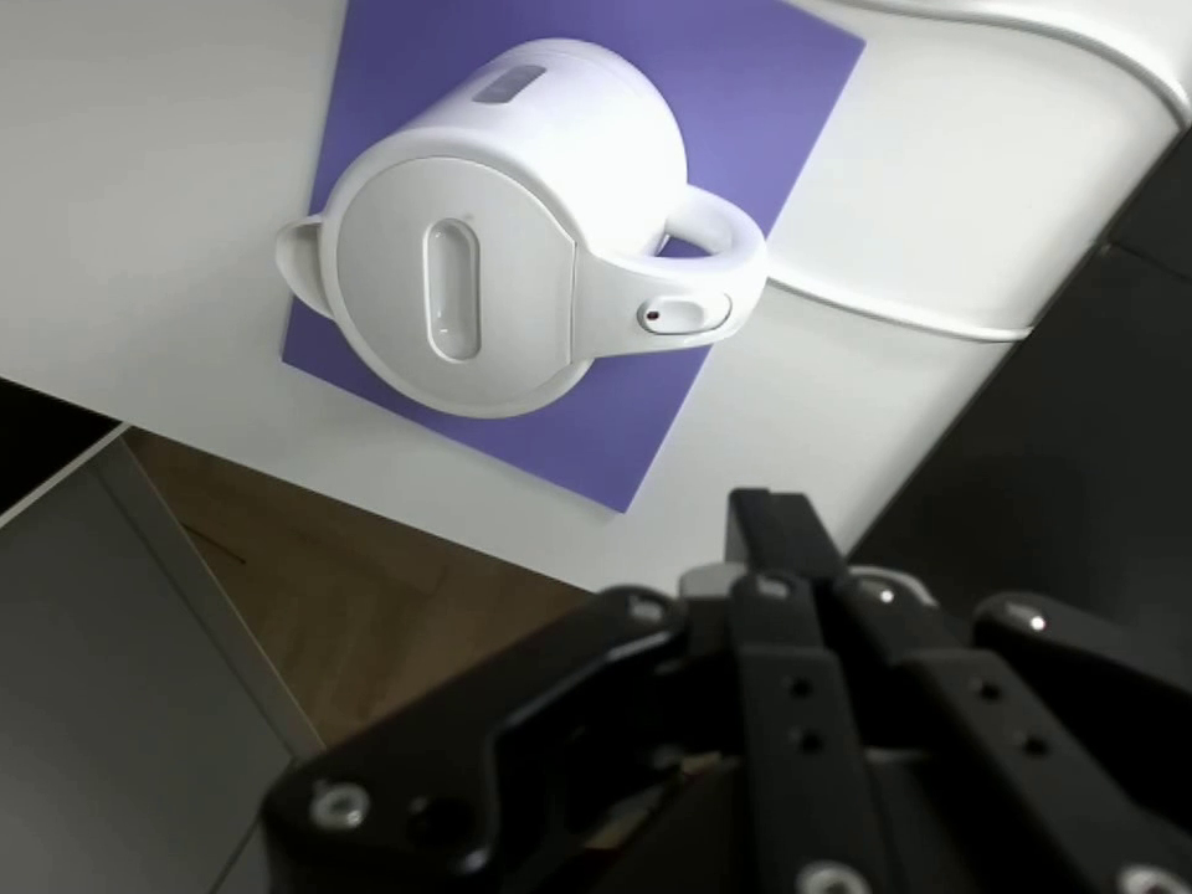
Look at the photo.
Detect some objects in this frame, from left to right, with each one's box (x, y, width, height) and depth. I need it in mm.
white electric kettle: [276, 40, 490, 377], 342 mm
purple square mat: [283, 0, 580, 512], 468 mm
white cable: [769, 256, 263, 87], 514 mm

